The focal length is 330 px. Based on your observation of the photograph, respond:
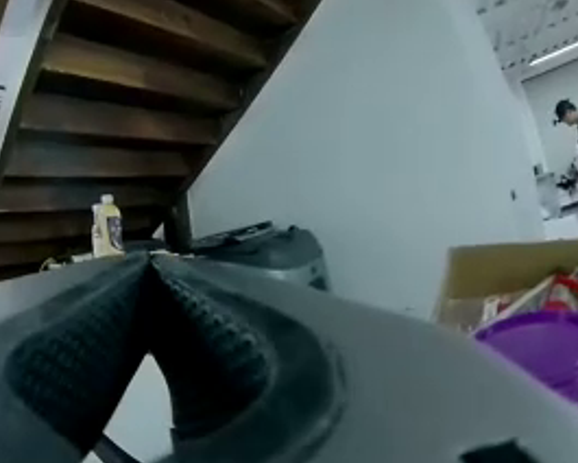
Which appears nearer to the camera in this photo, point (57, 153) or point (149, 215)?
point (57, 153)

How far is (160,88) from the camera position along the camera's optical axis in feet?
4.179

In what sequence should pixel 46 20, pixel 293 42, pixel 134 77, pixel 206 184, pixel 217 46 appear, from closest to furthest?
1. pixel 46 20
2. pixel 134 77
3. pixel 217 46
4. pixel 293 42
5. pixel 206 184

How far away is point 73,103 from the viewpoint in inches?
44.16

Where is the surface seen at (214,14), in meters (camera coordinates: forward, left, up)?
(1.259, 0.281, 0.963)

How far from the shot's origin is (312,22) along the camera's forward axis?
5.241ft

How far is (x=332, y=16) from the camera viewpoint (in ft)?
5.088

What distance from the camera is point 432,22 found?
1420mm

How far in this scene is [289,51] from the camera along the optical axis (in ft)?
5.523

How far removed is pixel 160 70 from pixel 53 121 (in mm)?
538

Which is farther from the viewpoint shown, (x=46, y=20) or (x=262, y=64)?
(x=262, y=64)

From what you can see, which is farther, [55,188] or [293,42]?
[293,42]

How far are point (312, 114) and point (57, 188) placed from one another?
4.737ft

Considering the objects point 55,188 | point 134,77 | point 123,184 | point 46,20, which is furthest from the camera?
point 123,184

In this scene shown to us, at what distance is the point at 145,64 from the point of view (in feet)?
3.909

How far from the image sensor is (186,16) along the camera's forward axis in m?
1.114

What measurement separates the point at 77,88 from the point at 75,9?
1.397 feet

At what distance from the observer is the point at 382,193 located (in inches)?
65.36

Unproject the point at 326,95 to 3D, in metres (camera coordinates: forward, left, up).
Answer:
(1.668, -0.220, 0.672)

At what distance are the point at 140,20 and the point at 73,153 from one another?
0.818m

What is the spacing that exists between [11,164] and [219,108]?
1165 mm

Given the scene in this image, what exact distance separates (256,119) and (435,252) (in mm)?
1129

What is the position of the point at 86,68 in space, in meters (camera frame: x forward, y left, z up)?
(0.939, 0.719, 0.561)
